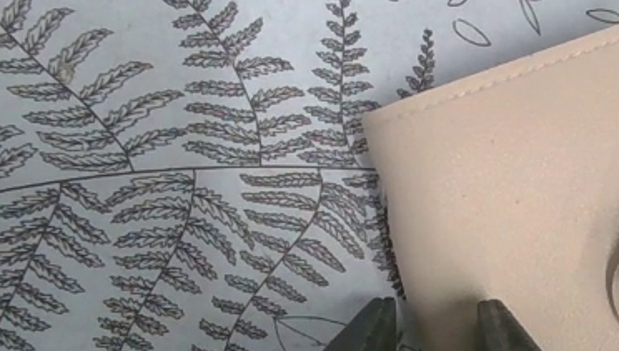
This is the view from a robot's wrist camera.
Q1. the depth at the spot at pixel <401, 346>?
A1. 151 millimeters

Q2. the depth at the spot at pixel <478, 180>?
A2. 145 millimeters

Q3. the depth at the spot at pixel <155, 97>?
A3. 153 millimeters

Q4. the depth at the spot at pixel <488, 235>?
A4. 144 millimeters

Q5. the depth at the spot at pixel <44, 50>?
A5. 151 millimeters

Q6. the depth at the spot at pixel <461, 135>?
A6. 146 millimeters

